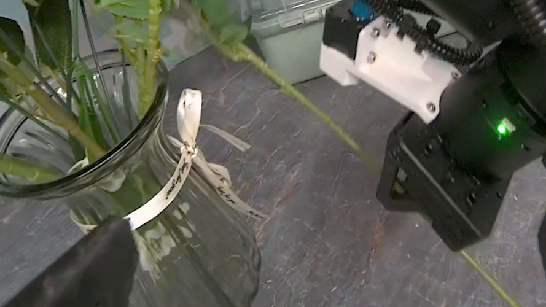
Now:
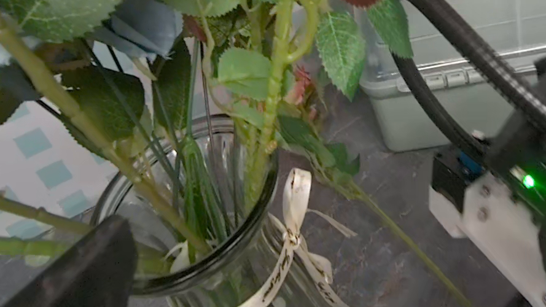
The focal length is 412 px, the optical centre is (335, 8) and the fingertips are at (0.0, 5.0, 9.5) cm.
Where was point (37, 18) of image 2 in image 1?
out of view
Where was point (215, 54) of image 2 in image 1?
out of view
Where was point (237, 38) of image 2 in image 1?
out of view
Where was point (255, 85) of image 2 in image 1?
[137, 4]
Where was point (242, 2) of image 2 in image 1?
out of view
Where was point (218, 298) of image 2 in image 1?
[122, 200]
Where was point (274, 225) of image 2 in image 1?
[171, 143]
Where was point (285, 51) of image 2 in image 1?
out of view
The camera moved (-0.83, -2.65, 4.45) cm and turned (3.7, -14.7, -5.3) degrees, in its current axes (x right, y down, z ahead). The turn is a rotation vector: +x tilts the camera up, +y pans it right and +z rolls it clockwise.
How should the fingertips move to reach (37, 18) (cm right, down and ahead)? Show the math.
Match in image 1: out of view, so can't triangulate
Depth ≈ 12.7 cm
Right of the camera = (x - centre x) * depth / focal length = (37 - 335) * 12.7 / 412 = -9.2 cm
Down from the camera = (y - centre y) * depth / focal length = (18 - 8) * 12.7 / 412 = 0.3 cm
Offset = (right, down, depth) - fingertips = (-9.2, 0.3, 12.7) - (0.0, 5.0, 9.5) = (-9.2, -4.7, 3.2) cm
Between the fingers? no
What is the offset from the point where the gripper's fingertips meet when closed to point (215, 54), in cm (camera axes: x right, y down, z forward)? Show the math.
Match in image 1: out of view, so can't triangulate
Depth ≈ 18.8 cm
Right of the camera = (x - centre x) * depth / focal length = (215 - 335) * 18.8 / 412 = -5.5 cm
Down from the camera = (y - centre y) * depth / focal length = (54 - 8) * 18.8 / 412 = 2.1 cm
Offset = (right, down, depth) - fingertips = (-5.5, 2.1, 18.8) - (0.0, 5.0, 9.5) = (-5.5, -2.9, 9.3) cm
Between the fingers? no
